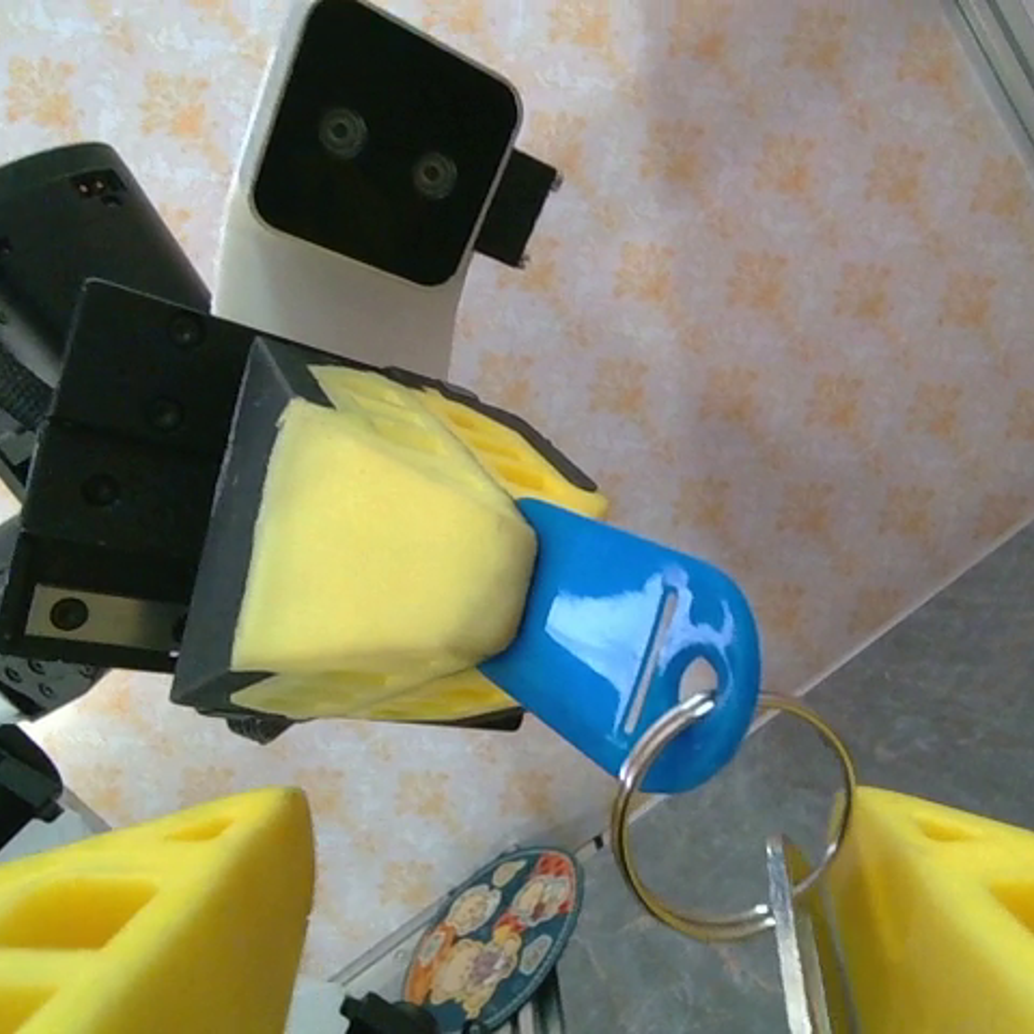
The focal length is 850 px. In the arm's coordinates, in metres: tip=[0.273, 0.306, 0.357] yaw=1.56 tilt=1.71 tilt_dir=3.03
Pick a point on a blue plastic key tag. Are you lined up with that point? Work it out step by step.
Blue plastic key tag: at (636, 625)
Spot straight below the gripper: below the picture
Gap right in the picture ≈ 0.020 m
Gap up in the picture ≈ -0.006 m, after correcting for the viewing angle (in raw pixels, the point is above the landing spot)
Picture right, in the arm's axes = (cos(yaw), sin(yaw)) = (cos(1.56), sin(1.56)) = (0.011, 1.000)
Picture up, in the arm's axes = (-sin(yaw), cos(yaw)) = (-1.000, 0.011)
Move = gap right × picture right + gap up × picture up = 0.020 × (0.011, 1.000) + (-0.006) × (-1.000, 0.011) = (0.006, 0.020) m
New position = tip + move = (0.273, 0.306) + (0.006, 0.020) = (0.279, 0.326) m
Distance to move = √(0.006² + 0.020²) = 0.021 m
Lined up (within 0.02 m)? 0.021 ≥ 0.02, so no
